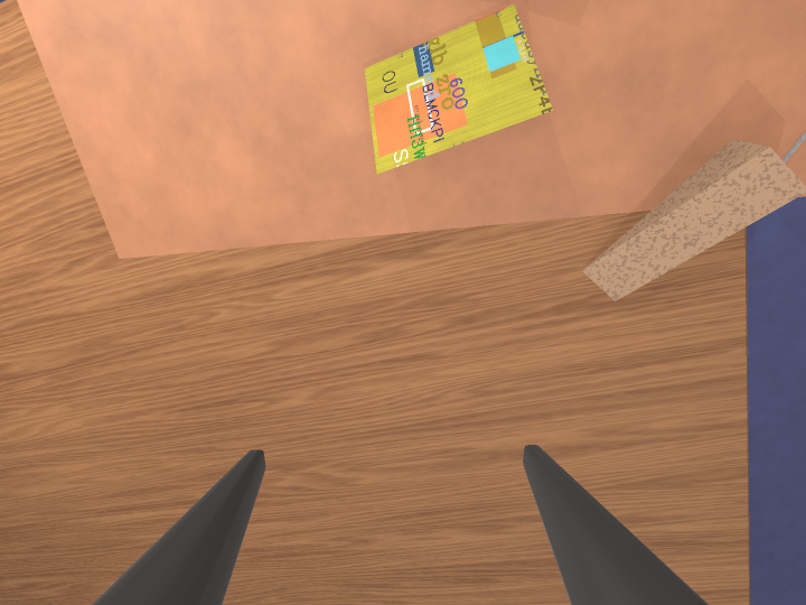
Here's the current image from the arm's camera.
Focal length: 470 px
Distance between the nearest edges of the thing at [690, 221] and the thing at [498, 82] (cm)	12.4 centimetres
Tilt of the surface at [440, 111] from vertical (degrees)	41 degrees
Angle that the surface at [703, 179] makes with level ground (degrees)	90 degrees
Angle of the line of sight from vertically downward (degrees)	26 degrees
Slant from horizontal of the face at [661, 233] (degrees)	19 degrees
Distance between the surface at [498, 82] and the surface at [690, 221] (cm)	17.6 centimetres
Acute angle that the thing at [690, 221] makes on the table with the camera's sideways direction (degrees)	50 degrees
